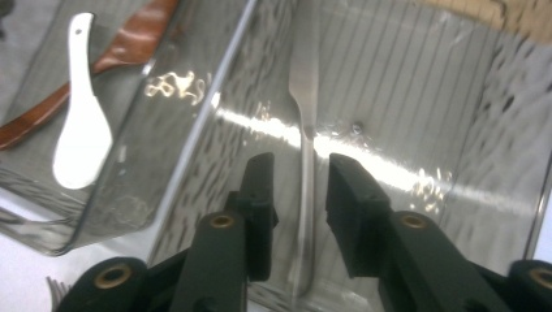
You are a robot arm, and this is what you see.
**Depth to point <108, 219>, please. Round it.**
around 0.15 meters

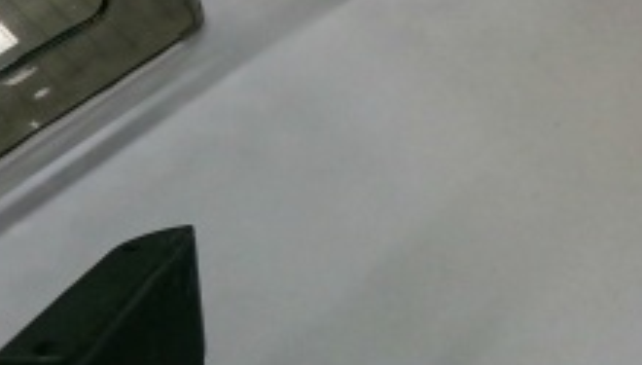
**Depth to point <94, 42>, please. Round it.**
around 0.22 meters

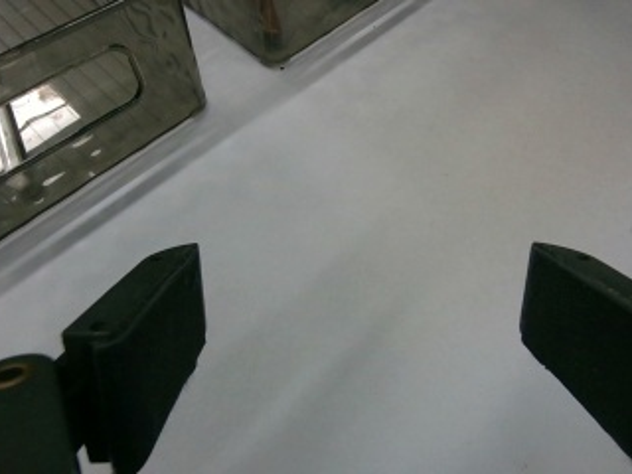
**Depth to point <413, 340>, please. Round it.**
around 0.19 meters

